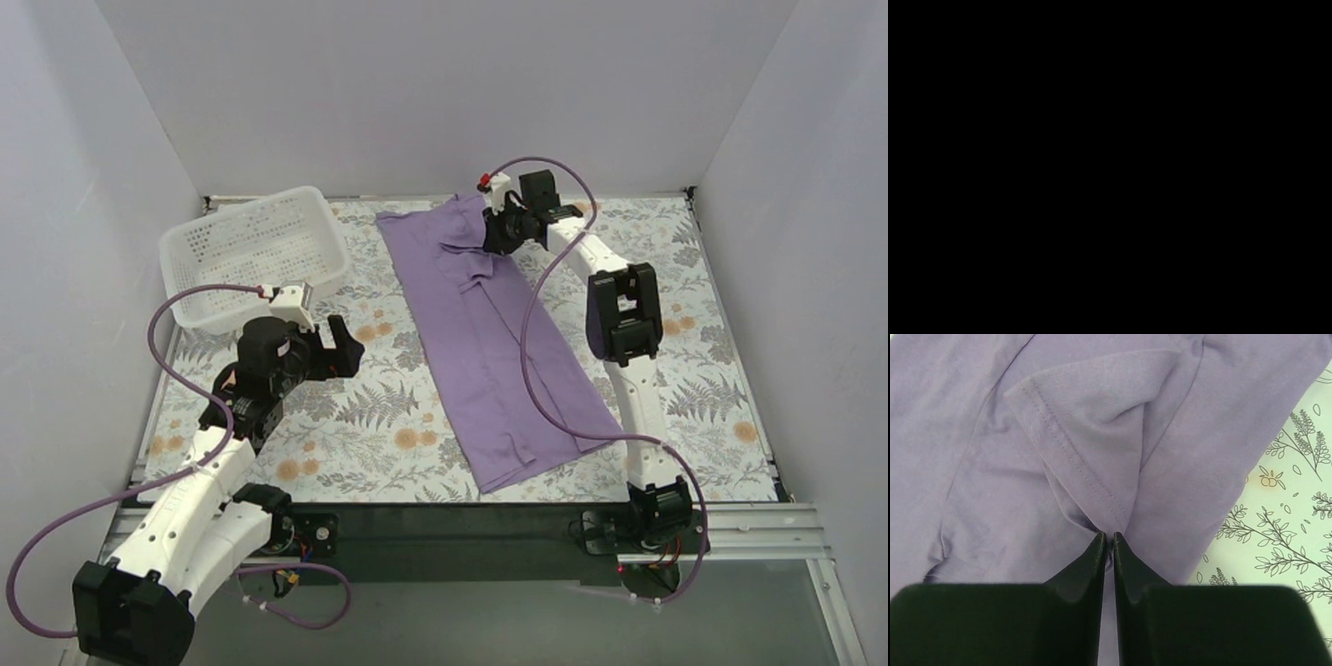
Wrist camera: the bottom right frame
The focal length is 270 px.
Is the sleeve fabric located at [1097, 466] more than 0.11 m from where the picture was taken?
yes
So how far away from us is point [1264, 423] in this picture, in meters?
approximately 0.151 m
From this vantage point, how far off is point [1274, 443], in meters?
approximately 0.160 m
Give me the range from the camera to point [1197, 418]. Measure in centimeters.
approximately 15.6 cm
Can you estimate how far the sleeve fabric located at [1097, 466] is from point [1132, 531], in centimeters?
approximately 4.4 cm
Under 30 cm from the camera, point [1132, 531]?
yes
